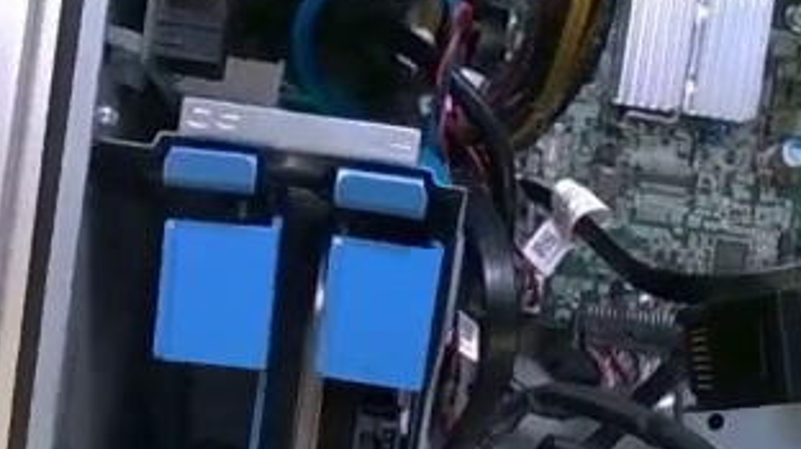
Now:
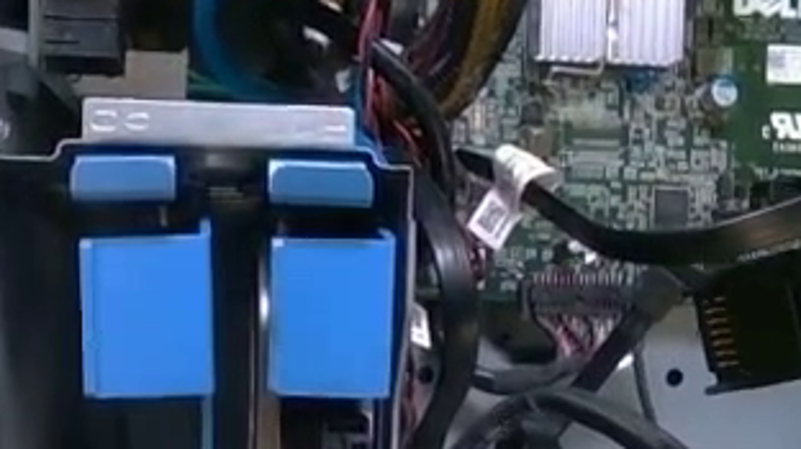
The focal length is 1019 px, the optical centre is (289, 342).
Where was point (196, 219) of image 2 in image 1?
[270, 214]
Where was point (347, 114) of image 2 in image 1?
[414, 135]
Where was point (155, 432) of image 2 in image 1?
[214, 409]
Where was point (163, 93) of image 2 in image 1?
[254, 99]
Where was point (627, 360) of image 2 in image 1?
[669, 399]
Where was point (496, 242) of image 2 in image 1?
[547, 268]
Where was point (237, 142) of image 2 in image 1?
[314, 149]
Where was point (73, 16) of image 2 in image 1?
[184, 23]
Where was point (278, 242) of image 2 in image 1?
[338, 241]
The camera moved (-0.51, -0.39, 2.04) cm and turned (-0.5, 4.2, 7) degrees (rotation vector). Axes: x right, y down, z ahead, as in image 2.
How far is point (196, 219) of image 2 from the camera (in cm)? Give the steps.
In image 1: (270, 214)
Lens distortion: small
Without the rotation = (270, 214) rotated by (0.5, -4.2, -7) degrees = (179, 212)
Shift in x = 179 − 196 = -17 px
Pixels from centre = 179 − 289 = -110 px
Depth = (focal length × move right − pixels from centre × move ahead) ÷ shift = (1019 × (-0.51) − (-110) × 2.04) ÷ (-17) = (-519.69 − (-224.4)) ÷ (-17) = -295.29 ÷ (-17) = 17.4 cm
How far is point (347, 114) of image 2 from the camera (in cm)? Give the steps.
In image 1: (414, 135)
Lens distortion: small
Without the rotation = (414, 135) rotated by (0.5, -4.2, -7) degrees = (313, 118)
Shift in x = 313 − 347 = -34 px
Pixels from centre = 313 − 289 = 24 px
Depth = (focal length × move right − pixels from centre × move ahead) ÷ shift = (1019 × (-0.51) − 24 × 2.04) ÷ (-34) = (-519.69 − 48.96) ÷ (-34) = -568.65 ÷ (-34) = 16.7 cm
